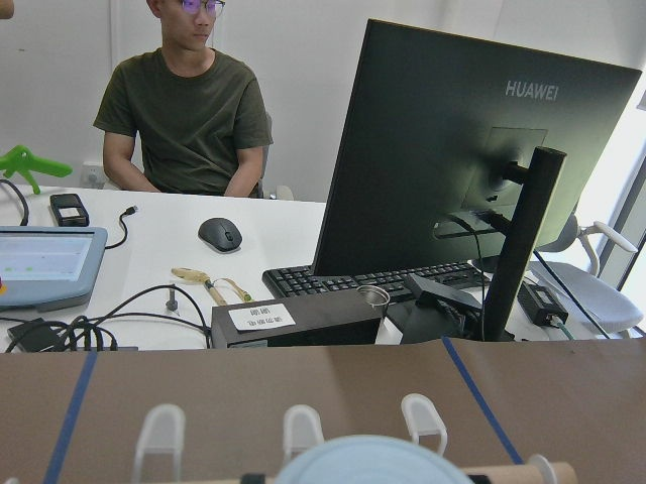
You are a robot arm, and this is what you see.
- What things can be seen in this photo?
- There is a person in a T-shirt, a monitor, a keyboard, a mouse, a green clamp, a tablet-like device, cables, a dark box and a chair.
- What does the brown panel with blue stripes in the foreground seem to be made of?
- It looks like it is made of cardboard or a similar brown board.
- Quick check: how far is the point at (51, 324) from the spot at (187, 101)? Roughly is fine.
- About 0.99 m, straight-line.
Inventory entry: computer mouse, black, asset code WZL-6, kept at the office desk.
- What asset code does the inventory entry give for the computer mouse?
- The asset code given for the mouse is WZL-6.
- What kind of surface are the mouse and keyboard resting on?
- A white desk
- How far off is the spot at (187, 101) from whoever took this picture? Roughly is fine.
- I'd estimate 1.39 m.
